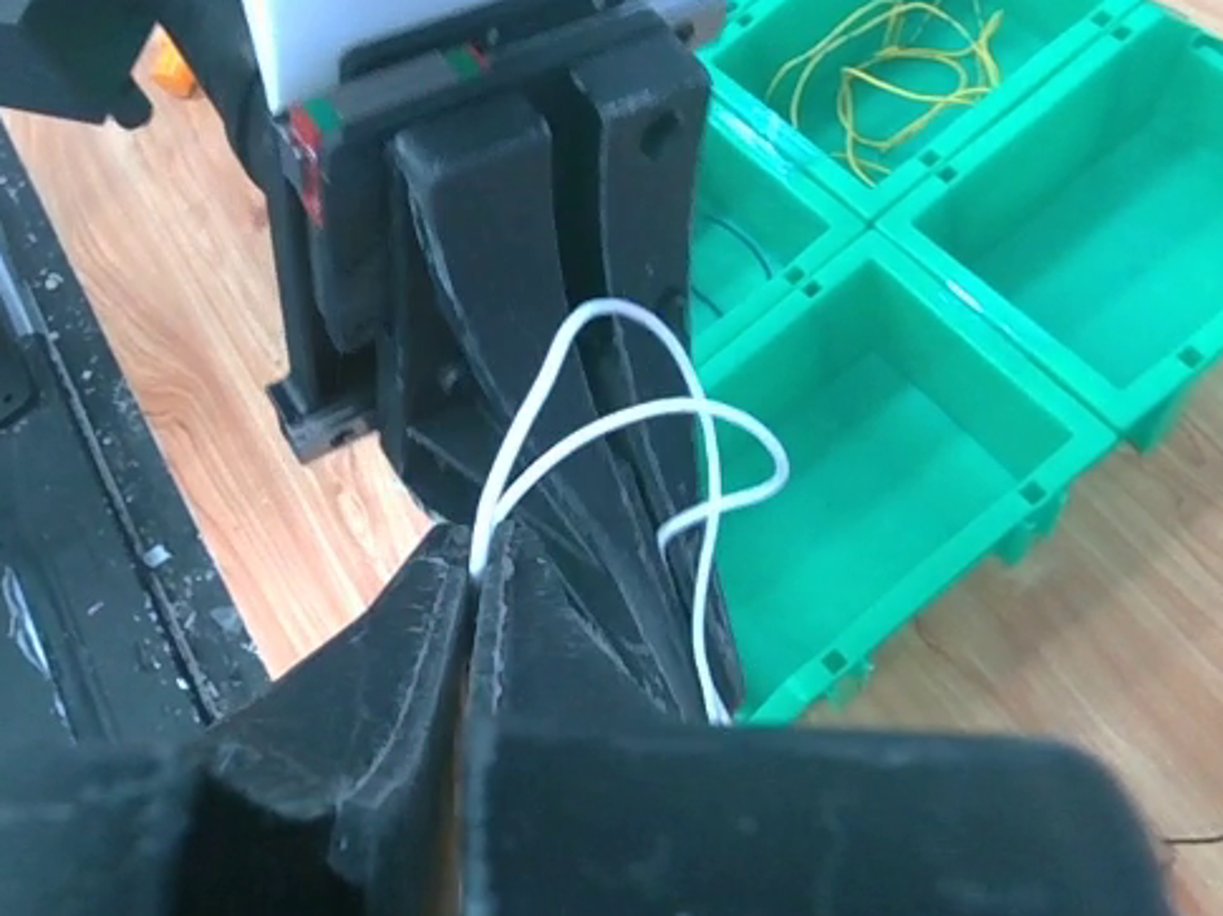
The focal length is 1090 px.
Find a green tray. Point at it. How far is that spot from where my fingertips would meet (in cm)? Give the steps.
Where the fingertips would meet: at (470, 556), depth ≈ 14.9 cm
Green tray: at (929, 425), depth ≈ 46.0 cm
Forward = object depth − fingertip depth = 46.0 − 14.9 = 31.1 cm
Right of the fingertips ≈ 18.3 cm
Down from the fingertips ≈ -1.8 cm
Distance = √(forward² + right² + down²) = √(31.1² + 18.3² + (-1.8)²) = 36.1 cm
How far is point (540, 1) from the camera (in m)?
0.162
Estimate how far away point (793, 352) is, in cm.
43.4
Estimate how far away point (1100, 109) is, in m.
0.442
